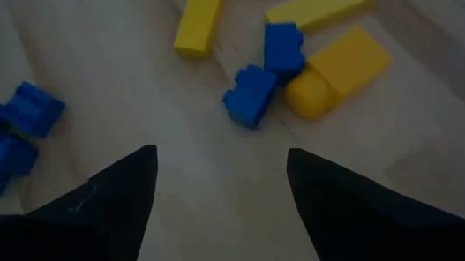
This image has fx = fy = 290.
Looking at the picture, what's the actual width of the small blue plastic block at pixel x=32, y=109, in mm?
around 36 mm

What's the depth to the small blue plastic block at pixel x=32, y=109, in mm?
around 216 mm

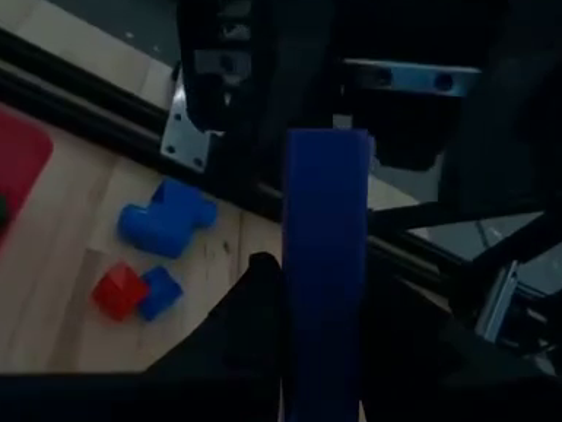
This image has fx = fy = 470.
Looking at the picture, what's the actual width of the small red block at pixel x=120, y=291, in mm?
around 32 mm

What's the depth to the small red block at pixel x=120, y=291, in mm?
around 344 mm

